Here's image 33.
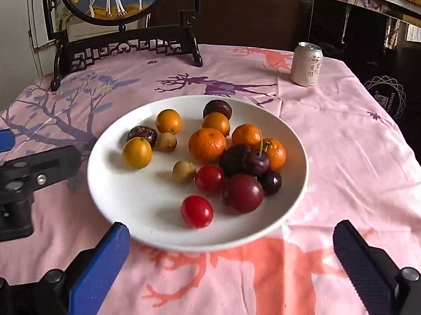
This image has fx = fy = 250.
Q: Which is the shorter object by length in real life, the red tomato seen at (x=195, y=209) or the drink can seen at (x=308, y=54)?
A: red tomato
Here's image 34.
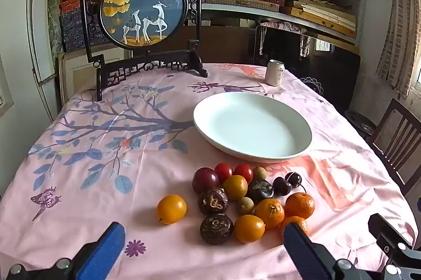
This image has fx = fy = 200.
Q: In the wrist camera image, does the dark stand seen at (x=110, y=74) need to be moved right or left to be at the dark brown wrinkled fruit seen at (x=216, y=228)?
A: right
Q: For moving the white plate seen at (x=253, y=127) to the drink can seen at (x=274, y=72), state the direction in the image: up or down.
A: up
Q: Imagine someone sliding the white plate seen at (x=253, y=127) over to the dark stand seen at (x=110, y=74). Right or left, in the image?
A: left
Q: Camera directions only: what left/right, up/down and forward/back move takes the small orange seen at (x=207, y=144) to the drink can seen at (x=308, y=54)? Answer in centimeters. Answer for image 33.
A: right by 18.9; up by 19.9; forward by 19.0
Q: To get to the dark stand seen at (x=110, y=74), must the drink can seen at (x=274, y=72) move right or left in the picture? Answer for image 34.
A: left
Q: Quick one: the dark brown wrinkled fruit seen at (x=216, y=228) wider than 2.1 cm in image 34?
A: Yep.
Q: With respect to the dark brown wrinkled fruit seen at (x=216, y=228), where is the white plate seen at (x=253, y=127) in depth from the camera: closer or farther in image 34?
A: farther
